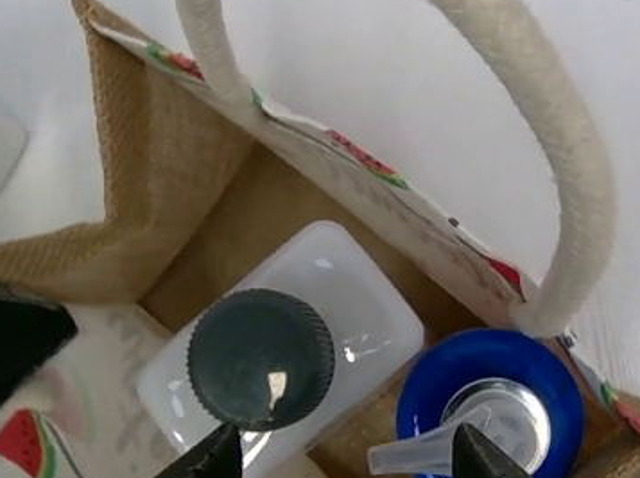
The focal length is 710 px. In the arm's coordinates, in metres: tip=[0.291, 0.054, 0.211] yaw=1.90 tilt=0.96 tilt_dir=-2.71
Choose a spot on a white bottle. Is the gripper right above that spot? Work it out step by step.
White bottle: pixel (316, 330)
Going straight down, the gripper lands at: (407, 410)
Offset right in the picture: about -0.010 m
Offset up in the picture: about 0.023 m
Picture right, in the arm's axes = (cos(yaw), sin(yaw)) = (cos(1.90), sin(1.90)) = (-0.323, 0.946)
Picture up, in the arm's axes = (-sin(yaw), cos(yaw)) = (-0.946, -0.323)
Move = offset right * picture right + offset up * picture up = -0.010 * (-0.323, 0.946) + 0.023 * (-0.946, -0.323) = (-0.019, -0.017) m
New position = tip + move = (0.291, 0.054) + (-0.019, -0.017) = (0.272, 0.037) m
Distance to move = sqrt((-0.019)^2 + (-0.017)^2) = 0.025 m
Lined up (within 0.02 m)? 0.025 >= 0.02, so no
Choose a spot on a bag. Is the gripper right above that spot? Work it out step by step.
Bag: pixel (216, 174)
Going straight down, the gripper lands at: (407, 410)
Offset right in the picture: about -0.079 m
Offset up in the picture: about 0.103 m
Picture right, in the arm's axes = (cos(yaw), sin(yaw)) = (cos(1.90), sin(1.90)) = (-0.323, 0.946)
Picture up, in the arm's axes = (-sin(yaw), cos(yaw)) = (-0.946, -0.323)
Move = offset right * picture right + offset up * picture up = -0.079 * (-0.323, 0.946) + 0.103 * (-0.946, -0.323) = (-0.072, -0.108) m
New position = tip + move = (0.291, 0.054) + (-0.072, -0.108) = (0.219, -0.054) m
Distance to move = sqrt((-0.072)^2 + (-0.108)^2) = 0.130 m
Lined up (within 0.02 m)? 0.130 >= 0.02, so no
